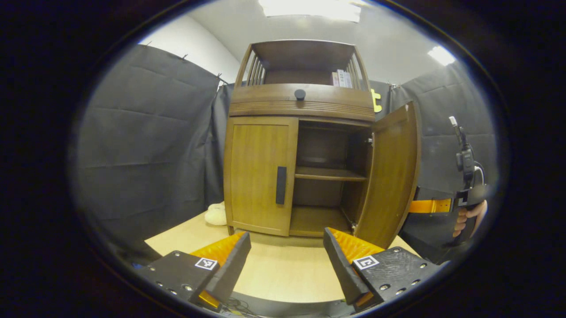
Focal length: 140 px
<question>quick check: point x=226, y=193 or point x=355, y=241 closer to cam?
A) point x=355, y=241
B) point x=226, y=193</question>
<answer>A) point x=355, y=241</answer>
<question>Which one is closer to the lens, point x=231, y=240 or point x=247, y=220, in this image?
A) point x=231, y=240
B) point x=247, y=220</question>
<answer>A) point x=231, y=240</answer>
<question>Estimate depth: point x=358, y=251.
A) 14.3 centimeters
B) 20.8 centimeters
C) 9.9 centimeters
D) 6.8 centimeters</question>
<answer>D) 6.8 centimeters</answer>
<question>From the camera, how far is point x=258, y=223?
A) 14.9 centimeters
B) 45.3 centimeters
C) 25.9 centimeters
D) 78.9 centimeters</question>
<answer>C) 25.9 centimeters</answer>
